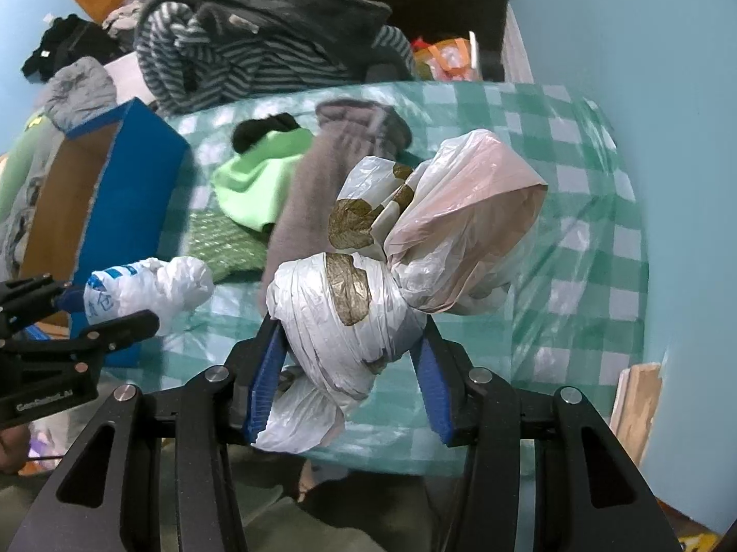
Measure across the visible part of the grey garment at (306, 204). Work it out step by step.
Physical span ~ 16.0 cm
Edges: (266, 262), (379, 103)
Span in pixels = sqrt((379 - 266)**2 + (262 - 103)**2) = 195 px
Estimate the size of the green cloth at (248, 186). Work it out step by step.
Physical span ~ 9.4 cm
Edges: (234, 220), (274, 131)
Span in pixels = sqrt((274 - 234)**2 + (220 - 131)**2) = 98 px
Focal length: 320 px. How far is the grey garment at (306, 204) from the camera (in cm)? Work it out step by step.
Distance from the camera = focal length * physical span / span in pixels = 320 * 16.0 / 195 = 26.3 cm
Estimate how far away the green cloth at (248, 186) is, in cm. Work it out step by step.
Distance from the camera = focal length * physical span / span in pixels = 320 * 9.4 / 98 = 30.7 cm
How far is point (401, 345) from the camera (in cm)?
9.9
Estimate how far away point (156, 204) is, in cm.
34.3
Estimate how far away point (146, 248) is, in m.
0.329
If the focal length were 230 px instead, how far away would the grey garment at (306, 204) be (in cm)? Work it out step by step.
Distance from the camera = focal length * physical span / span in pixels = 230 * 16.0 / 195 = 18.9 cm
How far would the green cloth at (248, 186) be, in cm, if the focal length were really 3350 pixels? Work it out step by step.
Distance from the camera = focal length * physical span / span in pixels = 3350 * 9.4 / 98 = 321.3 cm
